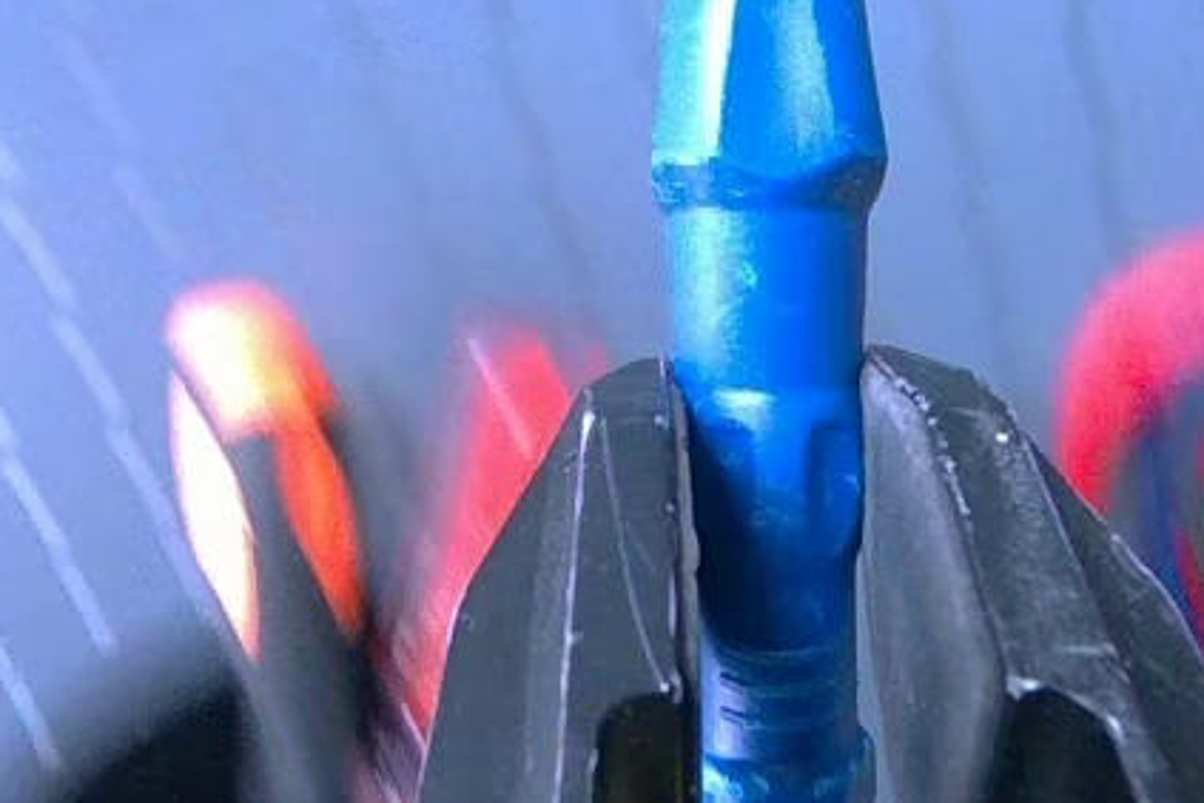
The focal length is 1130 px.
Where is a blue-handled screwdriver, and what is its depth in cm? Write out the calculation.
Position in the image: (761, 209)
Edge pixels: (673, 338), (861, 338)
Apparent size = 861 - 673 = 188 px
True size ≈ 1.6 cm
Depth = focal length × true size / apparent size = 1130 × 1.6 / 188 = 9.6 cm
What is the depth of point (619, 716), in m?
0.062
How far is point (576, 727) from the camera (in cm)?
6.0
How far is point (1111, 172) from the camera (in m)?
0.244
